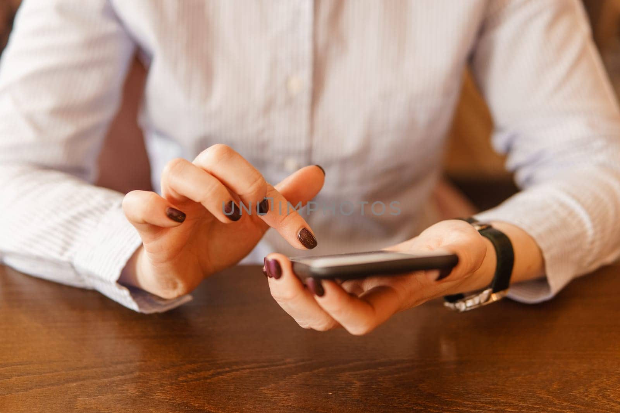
* **the spot at column 500, row 264 depth (centimetres):** 61.1
* **Euclidean distance the smartphone at column 371, row 264 to the spot at column 457, row 330 (centimetres):** 19.0
* **the smartphone distance from viewpoint (centimetres):** 43.6
* **range to the spot at column 457, row 330 (centimetres):** 58.8
* **estimated depth of the spot at column 124, row 281 (centimetres):** 61.5
* **measured depth of the spot at column 504, row 336 (centimetres):** 58.0
* **distance from the spot at column 124, row 281 to the spot at column 500, row 264 (centimetres):** 34.1
